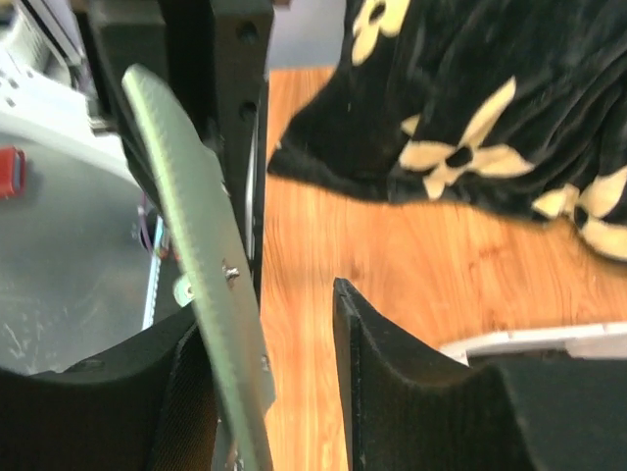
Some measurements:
Along the depth axis, the point at x=66, y=63 lies beyond the point at x=14, y=336 by 6 inches.
Depth-wise, of the point at x=141, y=452 and the point at x=470, y=348, the nearer is the point at x=141, y=452.
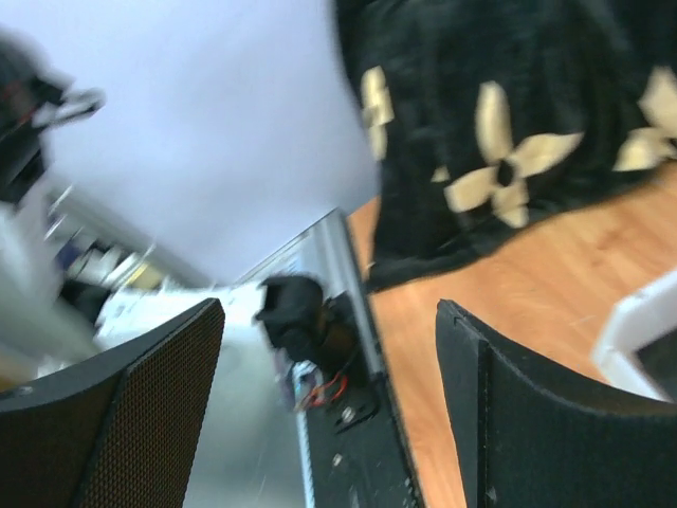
Depth-wise, of the point at x=61, y=142 and the point at x=455, y=410, the nearer is the point at x=455, y=410.
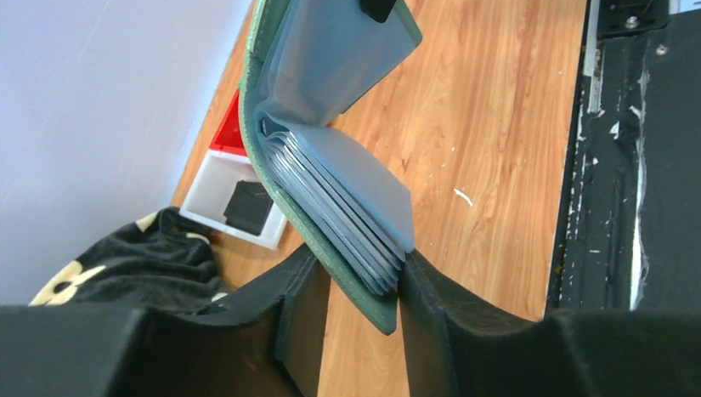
Depth-wise, of the point at x=602, y=193 and the point at x=468, y=25, the nearer is the point at x=602, y=193.
